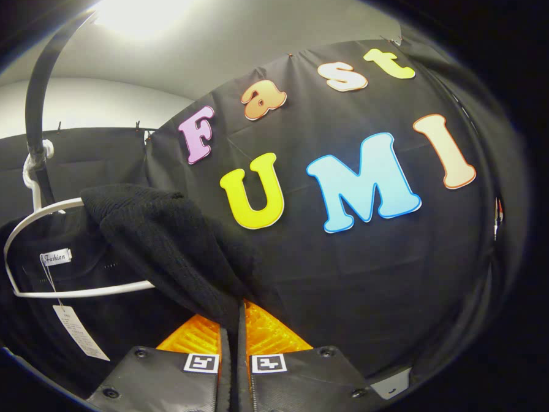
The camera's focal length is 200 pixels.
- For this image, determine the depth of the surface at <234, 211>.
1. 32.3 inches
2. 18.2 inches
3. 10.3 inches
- 1. 32.3 inches
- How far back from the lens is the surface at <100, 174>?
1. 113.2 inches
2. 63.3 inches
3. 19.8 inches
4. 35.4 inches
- 4. 35.4 inches
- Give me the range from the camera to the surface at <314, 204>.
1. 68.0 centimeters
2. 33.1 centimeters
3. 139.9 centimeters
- 1. 68.0 centimeters
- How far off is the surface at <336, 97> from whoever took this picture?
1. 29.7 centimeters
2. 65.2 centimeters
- 2. 65.2 centimeters
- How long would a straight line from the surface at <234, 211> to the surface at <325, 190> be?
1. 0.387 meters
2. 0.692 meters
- 1. 0.387 meters
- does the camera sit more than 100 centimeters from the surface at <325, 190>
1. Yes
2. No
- 2. No
